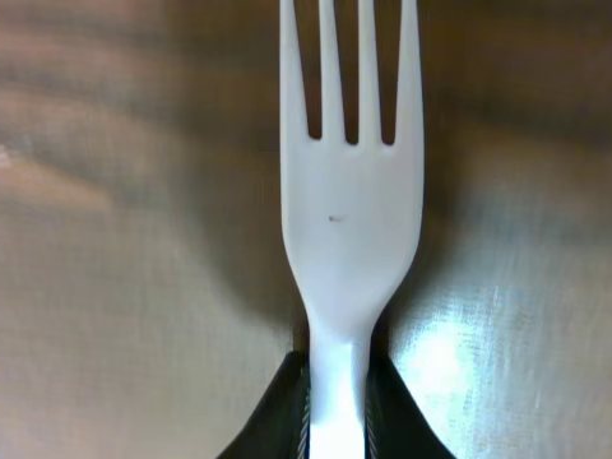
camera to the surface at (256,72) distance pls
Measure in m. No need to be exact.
0.07 metres
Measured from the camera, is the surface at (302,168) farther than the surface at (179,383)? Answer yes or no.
no
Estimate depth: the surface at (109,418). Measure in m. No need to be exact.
0.12 metres
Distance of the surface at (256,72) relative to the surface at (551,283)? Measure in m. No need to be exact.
0.07 metres
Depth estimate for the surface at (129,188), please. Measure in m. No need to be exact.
0.08 metres
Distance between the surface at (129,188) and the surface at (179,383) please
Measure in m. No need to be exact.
0.05 metres
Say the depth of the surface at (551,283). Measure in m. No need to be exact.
0.08 metres
